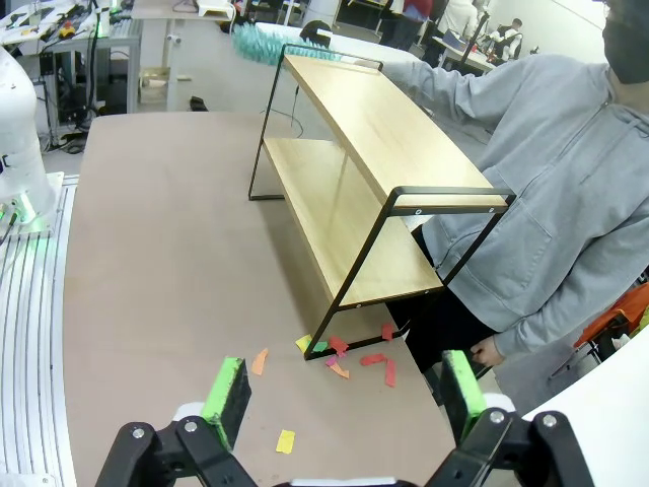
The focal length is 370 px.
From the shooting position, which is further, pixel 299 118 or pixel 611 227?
pixel 299 118

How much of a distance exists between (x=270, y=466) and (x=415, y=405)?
0.247 meters

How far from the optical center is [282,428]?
1.613 feet

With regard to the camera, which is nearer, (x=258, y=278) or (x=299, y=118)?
(x=258, y=278)

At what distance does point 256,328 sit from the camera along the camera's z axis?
59.0 cm

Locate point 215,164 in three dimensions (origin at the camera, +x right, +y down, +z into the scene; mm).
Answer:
(-232, -210, 837)

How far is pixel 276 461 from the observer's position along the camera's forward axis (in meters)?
0.458

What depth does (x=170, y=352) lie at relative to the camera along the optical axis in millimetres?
534

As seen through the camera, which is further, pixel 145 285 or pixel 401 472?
pixel 145 285

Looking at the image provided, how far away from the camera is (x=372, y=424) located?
0.515m

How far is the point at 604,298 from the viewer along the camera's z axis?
0.479 metres

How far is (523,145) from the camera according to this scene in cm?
54.8

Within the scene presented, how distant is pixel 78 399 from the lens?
1.464 feet

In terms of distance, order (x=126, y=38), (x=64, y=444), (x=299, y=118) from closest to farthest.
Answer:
(x=64, y=444) < (x=299, y=118) < (x=126, y=38)

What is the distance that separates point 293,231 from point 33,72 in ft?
6.530

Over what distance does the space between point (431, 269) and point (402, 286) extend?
0.246 feet

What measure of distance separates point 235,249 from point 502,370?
1442 millimetres

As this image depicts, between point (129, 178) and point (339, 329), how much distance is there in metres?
0.569

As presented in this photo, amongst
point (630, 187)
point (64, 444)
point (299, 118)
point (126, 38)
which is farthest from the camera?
point (126, 38)

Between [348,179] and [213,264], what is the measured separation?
0.285 m

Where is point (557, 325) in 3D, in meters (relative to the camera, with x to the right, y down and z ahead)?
(0.424, 0.124, 0.541)

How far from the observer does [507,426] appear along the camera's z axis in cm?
8.3

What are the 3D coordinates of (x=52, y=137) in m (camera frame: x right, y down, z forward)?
(-1.591, -0.709, 1.780)
